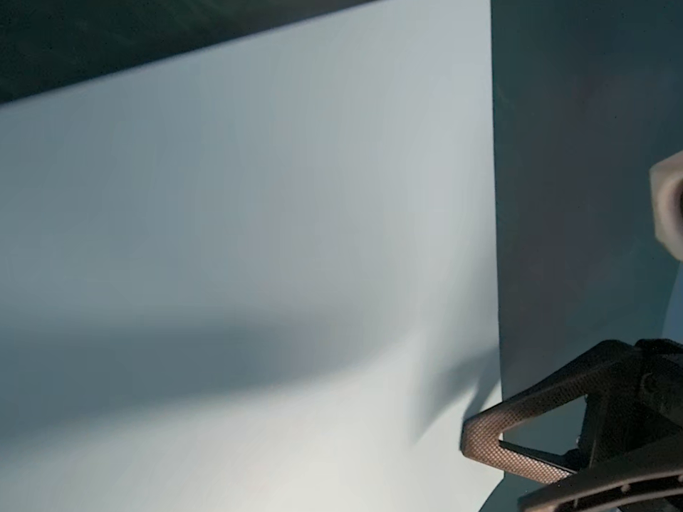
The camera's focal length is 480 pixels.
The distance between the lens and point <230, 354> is 10 cm.
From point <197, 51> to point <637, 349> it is 19 cm.
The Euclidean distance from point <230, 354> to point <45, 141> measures 4 cm.
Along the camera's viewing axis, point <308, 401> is 11 cm out.
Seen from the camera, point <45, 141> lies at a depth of 7 cm.
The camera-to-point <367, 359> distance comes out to 13 cm.
